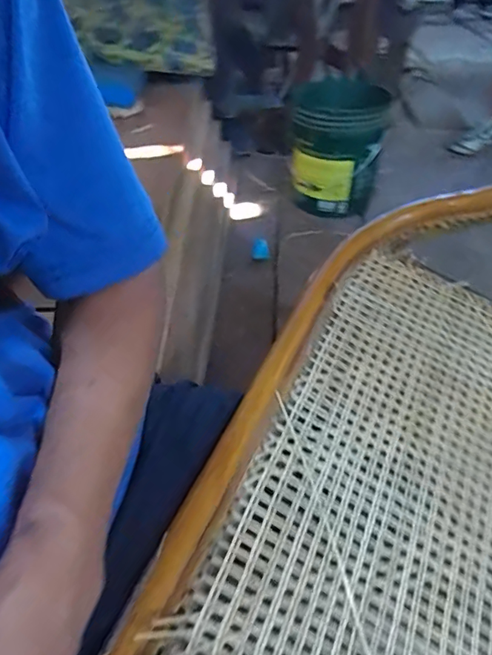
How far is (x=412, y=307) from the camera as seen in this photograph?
1.914ft

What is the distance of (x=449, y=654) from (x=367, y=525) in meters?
0.104

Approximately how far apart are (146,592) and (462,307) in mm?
473

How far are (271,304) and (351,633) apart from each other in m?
0.894

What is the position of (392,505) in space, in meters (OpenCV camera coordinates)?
(0.130, 0.158, 0.425)

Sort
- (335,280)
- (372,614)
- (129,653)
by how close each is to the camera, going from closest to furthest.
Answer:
(129,653)
(372,614)
(335,280)

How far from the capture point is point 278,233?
1.469m

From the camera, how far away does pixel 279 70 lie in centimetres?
239.5

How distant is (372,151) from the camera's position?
4.571 ft

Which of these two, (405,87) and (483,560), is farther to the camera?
(405,87)

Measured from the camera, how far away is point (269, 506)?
39.7 centimetres

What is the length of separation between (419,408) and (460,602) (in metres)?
0.176

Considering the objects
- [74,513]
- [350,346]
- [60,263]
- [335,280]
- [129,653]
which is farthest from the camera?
[335,280]

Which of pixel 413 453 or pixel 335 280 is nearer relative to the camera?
pixel 413 453

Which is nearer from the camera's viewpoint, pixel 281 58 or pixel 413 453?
pixel 413 453

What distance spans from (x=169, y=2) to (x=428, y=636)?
165.8 cm

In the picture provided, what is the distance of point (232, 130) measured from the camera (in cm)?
176.7

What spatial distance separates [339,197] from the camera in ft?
4.605

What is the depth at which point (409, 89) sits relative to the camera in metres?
2.340

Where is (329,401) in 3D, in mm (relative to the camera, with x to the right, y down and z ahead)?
(83, 74, 475)

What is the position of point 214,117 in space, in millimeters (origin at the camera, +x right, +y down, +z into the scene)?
(-107, -723, 1648)

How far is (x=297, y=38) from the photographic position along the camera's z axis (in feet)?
6.399

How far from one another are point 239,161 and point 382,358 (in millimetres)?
1413
